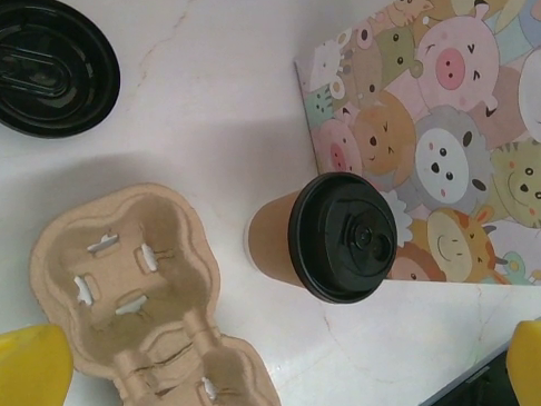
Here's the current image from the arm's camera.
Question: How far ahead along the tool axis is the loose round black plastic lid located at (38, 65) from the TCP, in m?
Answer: 0.21

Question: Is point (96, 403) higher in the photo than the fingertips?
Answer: no

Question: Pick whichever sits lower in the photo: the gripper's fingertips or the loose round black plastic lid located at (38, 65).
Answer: the gripper's fingertips

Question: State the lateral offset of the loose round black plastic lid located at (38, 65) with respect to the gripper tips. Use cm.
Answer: 16 left

